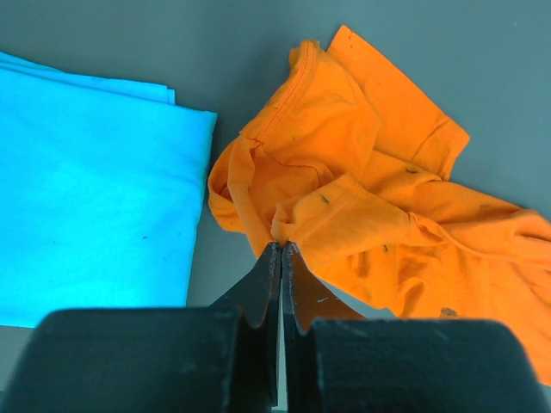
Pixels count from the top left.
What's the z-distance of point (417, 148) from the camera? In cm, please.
It's roughly 32.5 centimeters from the lens.

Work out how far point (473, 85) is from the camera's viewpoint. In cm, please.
It's roughly 32.2 centimeters from the lens.

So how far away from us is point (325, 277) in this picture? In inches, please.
12.5 inches or so.

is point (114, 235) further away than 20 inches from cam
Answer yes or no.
No

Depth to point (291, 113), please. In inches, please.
I'd estimate 10.2 inches.

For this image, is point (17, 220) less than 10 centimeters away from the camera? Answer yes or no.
No

